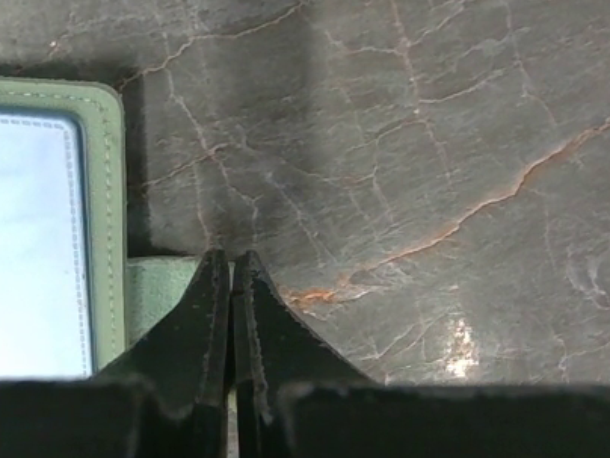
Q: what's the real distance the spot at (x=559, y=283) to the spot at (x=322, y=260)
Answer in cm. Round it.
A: Around 7 cm, point to point.
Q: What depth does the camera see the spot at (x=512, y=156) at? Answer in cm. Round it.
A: I'd say 15 cm.
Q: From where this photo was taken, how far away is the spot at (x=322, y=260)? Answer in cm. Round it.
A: That's 16 cm.
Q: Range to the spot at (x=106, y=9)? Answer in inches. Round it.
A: Roughly 5 in.
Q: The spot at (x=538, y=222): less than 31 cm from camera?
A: Yes
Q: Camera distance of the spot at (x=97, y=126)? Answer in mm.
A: Somewhere near 129 mm.
